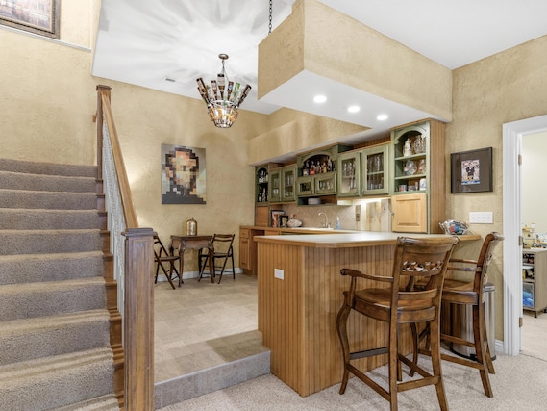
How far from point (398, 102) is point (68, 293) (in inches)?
127

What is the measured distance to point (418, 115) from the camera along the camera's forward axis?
3.45 m

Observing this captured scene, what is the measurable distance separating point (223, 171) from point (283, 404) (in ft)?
16.0

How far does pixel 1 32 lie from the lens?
465cm

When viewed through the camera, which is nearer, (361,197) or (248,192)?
(361,197)

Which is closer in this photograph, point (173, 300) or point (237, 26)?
point (237, 26)

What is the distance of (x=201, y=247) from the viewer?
5.49 metres

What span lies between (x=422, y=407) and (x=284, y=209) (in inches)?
187

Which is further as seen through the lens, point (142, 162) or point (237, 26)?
point (142, 162)

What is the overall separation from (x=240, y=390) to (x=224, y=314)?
142 cm

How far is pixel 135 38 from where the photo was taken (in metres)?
3.92

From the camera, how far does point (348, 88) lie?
273cm

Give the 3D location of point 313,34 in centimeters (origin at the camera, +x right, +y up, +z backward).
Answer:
(31, 133, -248)

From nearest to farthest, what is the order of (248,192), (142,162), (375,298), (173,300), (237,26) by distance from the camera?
1. (375,298)
2. (237,26)
3. (173,300)
4. (142,162)
5. (248,192)

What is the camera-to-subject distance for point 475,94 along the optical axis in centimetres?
343

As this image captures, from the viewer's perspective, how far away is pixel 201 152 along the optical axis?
6.22m

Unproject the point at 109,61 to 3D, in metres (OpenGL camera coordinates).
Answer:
(-2.36, 2.08, -4.61)

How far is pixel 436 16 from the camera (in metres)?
2.73

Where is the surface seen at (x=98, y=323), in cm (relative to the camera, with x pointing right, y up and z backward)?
(-120, -81, -220)

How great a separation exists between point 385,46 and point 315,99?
0.79 m

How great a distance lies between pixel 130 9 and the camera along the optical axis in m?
3.37

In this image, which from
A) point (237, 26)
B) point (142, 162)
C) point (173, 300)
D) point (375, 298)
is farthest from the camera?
point (142, 162)

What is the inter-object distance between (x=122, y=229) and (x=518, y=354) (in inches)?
146
